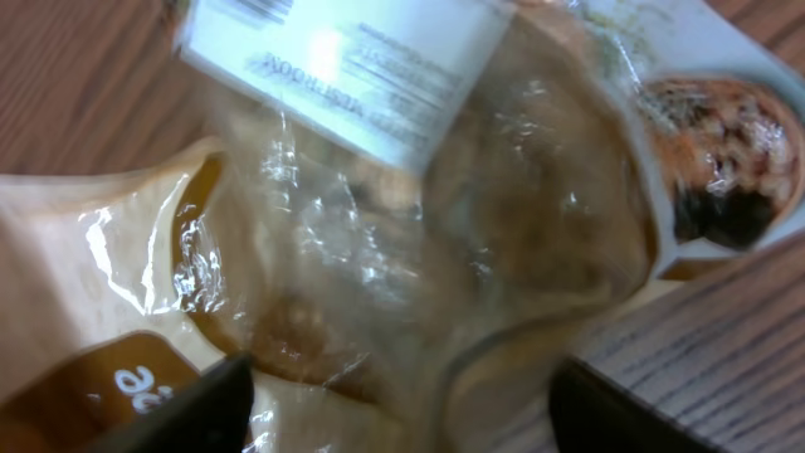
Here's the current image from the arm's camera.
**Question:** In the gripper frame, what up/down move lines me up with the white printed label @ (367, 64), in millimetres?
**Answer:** 64 mm up

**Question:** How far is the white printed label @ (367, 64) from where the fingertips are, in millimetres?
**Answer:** 90 mm

